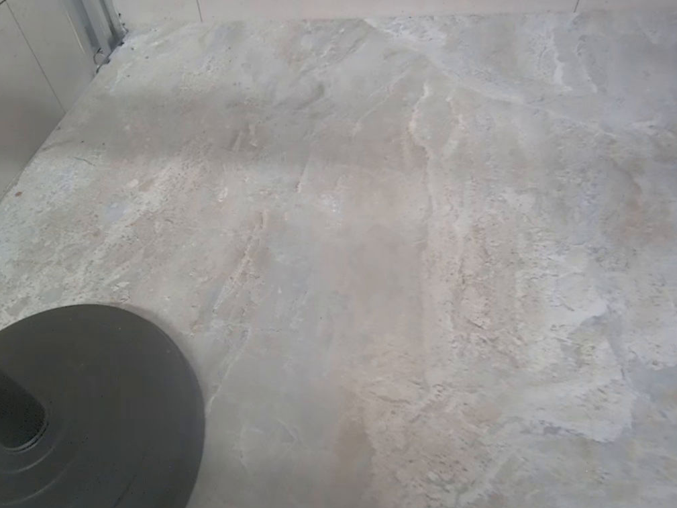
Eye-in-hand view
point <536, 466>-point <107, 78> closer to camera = point <536, 466>
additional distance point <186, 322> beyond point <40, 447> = 4.9 cm
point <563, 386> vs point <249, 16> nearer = point <563, 386>
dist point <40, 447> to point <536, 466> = 17.1 cm
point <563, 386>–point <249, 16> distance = 36.0 cm
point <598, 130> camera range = 26.1 cm
